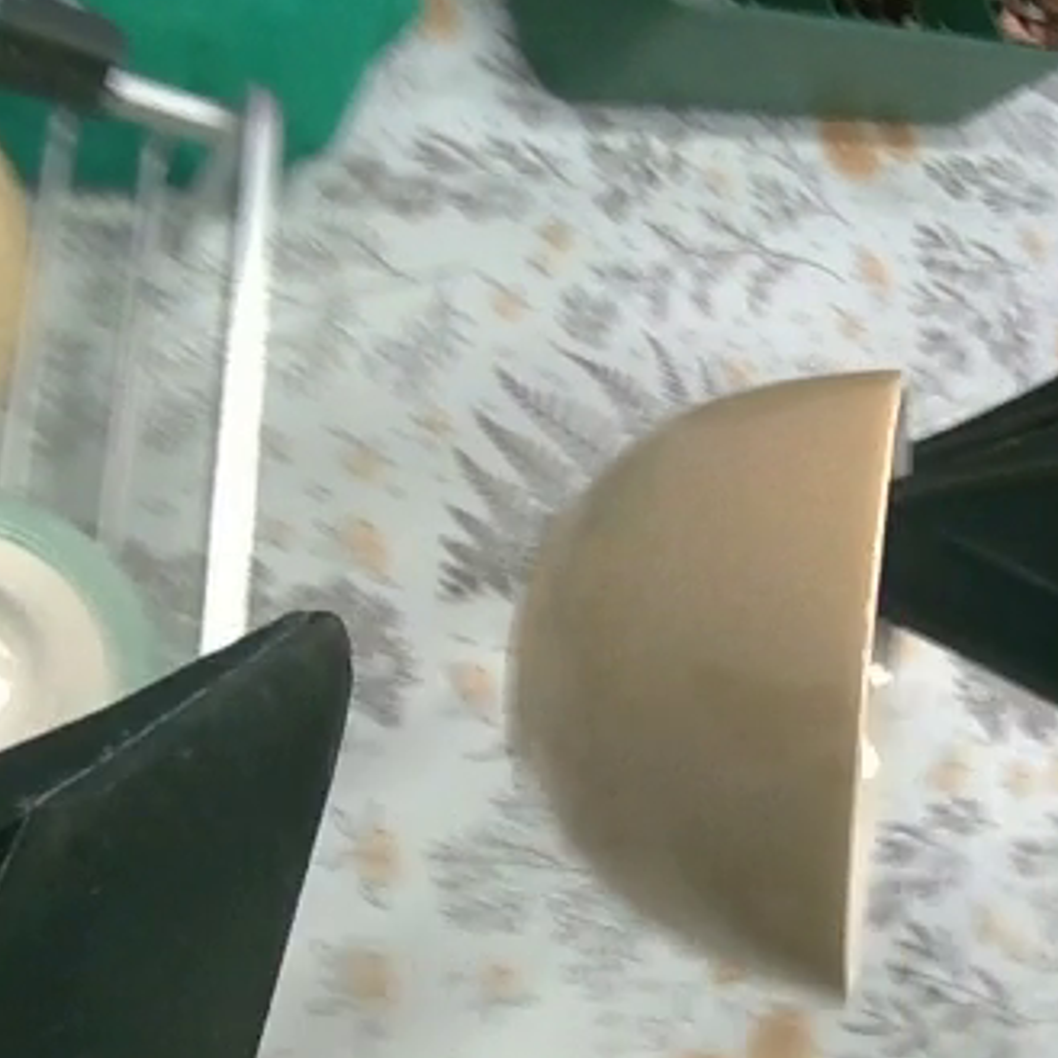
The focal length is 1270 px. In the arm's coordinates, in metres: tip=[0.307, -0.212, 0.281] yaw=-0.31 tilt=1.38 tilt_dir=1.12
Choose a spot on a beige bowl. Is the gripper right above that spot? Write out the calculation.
Beige bowl: at (699, 651)
Going straight down, the gripper lands at: (150, 898)
Offset right in the image ~ 0.023 m
Offset up in the image ~ 0.014 m
Image right, in the arm's axes = (cos(yaw), sin(yaw)) = (cos(-0.31), sin(-0.31)) = (0.952, -0.305)
Image up, in the arm's axes = (-sin(yaw), cos(yaw)) = (0.305, 0.952)
Move = offset right * image right + offset up * image up = 0.023 * (0.952, -0.305) + 0.014 * (0.305, 0.952) = (0.026, 0.006) m
Target = tip + move = (0.307, -0.212) + (0.026, 0.006) = (0.333, -0.206) m
Distance to move = sqrt(0.026**2 + 0.006**2) = 0.027 m
Lined up (within 0.02 m)? 0.027 >= 0.02, so no
